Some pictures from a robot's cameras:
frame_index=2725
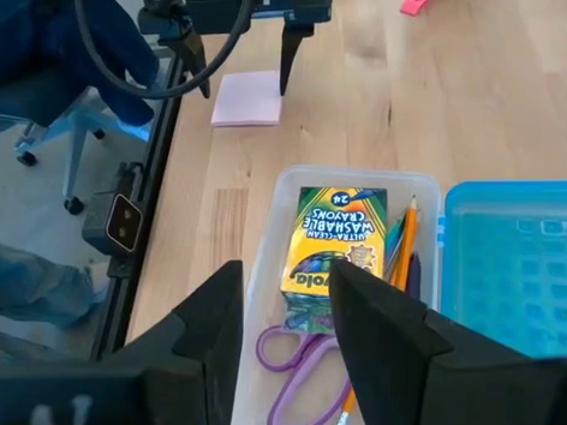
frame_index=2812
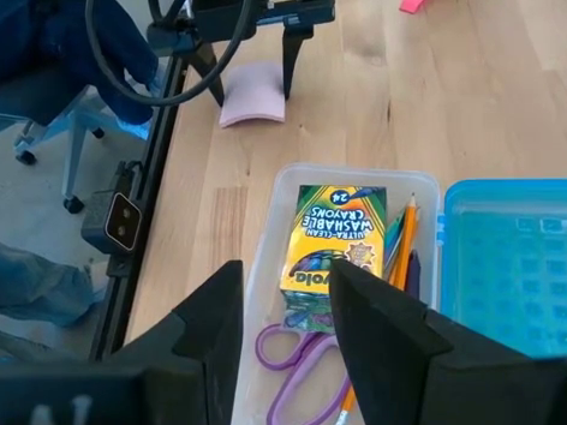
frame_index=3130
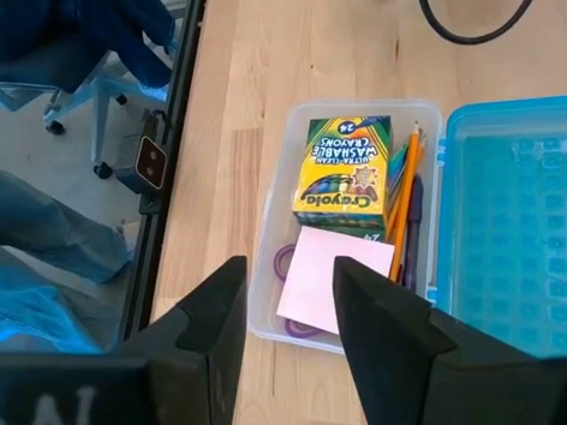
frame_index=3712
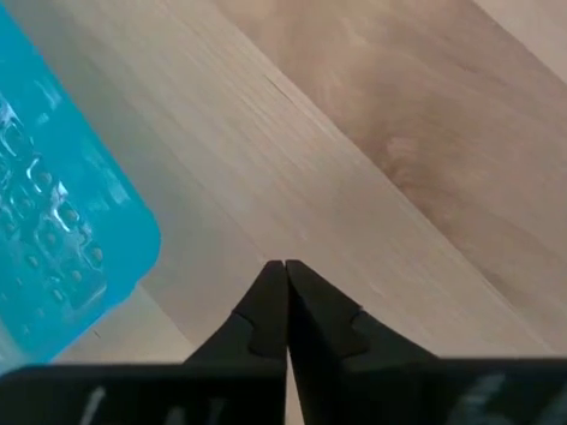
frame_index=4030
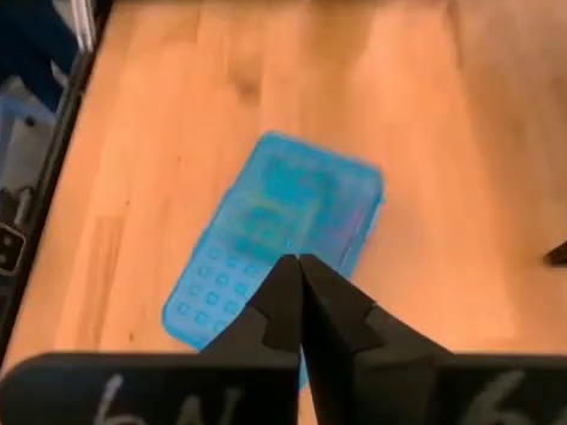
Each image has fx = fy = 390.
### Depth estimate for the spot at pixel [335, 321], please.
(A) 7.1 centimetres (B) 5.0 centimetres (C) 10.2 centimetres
A

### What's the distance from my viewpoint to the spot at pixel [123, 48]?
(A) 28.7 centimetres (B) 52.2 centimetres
B

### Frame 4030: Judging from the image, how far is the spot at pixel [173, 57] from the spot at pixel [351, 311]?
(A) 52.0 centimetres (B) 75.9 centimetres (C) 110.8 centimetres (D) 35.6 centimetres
A

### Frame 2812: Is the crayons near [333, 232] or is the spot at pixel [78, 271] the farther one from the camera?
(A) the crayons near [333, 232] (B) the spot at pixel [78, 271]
B

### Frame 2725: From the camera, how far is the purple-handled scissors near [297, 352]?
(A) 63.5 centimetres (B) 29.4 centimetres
B

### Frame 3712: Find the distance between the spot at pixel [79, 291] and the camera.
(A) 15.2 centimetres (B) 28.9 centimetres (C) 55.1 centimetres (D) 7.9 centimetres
A

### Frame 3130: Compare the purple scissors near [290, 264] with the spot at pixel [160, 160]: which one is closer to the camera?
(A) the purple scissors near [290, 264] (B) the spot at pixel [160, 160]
A

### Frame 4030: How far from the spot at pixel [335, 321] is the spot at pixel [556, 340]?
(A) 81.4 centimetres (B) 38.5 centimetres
B

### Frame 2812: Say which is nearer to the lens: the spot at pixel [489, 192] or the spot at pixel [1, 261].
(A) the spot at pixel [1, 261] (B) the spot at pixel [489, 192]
B

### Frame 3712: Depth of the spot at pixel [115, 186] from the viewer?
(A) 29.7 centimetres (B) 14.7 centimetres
B

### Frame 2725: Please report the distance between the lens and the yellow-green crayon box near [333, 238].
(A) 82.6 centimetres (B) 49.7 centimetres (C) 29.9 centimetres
C

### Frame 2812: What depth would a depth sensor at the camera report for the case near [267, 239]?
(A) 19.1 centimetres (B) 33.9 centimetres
B

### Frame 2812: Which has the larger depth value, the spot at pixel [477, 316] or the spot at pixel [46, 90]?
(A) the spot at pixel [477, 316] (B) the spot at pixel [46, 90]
B

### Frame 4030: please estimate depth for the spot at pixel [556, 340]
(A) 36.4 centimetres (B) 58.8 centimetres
A

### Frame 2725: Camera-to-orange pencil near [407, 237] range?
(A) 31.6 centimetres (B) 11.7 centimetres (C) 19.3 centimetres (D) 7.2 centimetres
A

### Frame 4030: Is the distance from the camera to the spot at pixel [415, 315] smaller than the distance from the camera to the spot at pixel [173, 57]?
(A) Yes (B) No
A

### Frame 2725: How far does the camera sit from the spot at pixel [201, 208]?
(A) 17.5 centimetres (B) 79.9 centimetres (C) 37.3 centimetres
C

